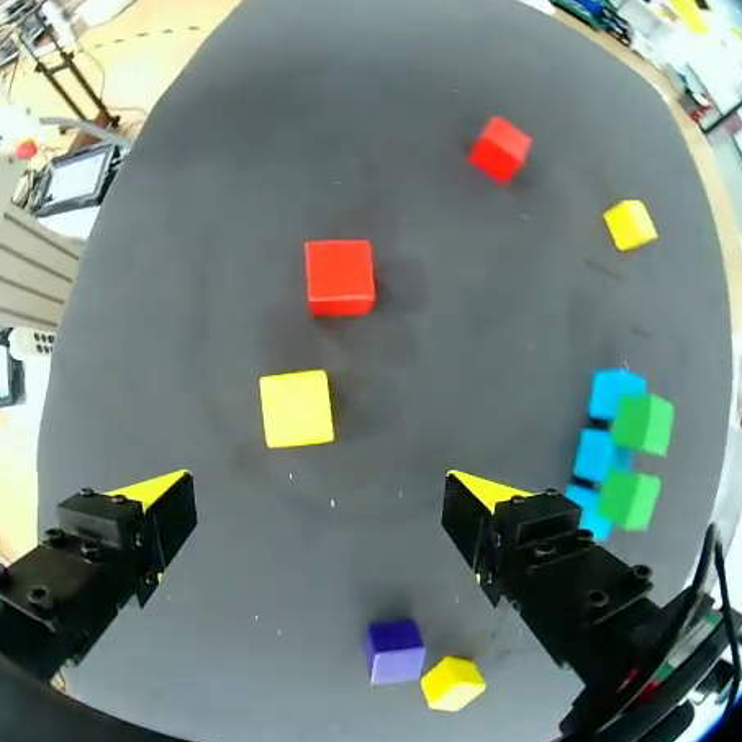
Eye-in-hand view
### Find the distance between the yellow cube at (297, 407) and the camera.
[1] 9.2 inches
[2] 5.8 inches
2

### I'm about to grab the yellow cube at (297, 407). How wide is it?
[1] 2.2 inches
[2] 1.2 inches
2

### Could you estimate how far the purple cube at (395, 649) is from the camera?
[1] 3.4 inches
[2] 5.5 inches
2

